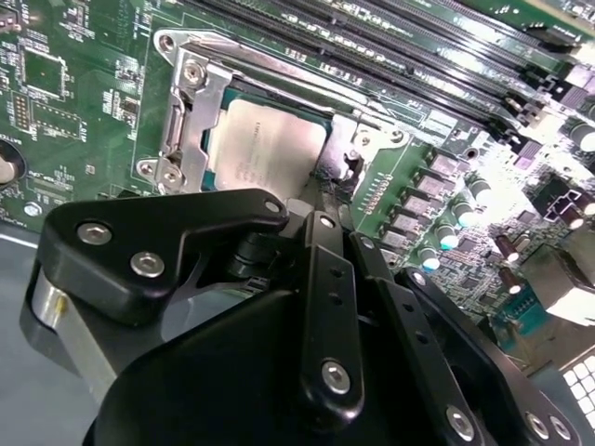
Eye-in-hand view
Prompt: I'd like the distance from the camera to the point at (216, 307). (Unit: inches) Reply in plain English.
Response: 7.8 inches or so.

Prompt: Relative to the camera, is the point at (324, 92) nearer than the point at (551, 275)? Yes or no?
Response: yes

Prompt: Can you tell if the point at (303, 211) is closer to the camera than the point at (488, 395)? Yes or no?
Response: no

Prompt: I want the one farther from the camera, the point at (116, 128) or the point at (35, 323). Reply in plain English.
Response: I'd go with the point at (116, 128).

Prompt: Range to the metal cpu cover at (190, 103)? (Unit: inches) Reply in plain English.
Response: 5.6 inches.

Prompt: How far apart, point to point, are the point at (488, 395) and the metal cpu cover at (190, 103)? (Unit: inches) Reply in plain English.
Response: 5.3 inches

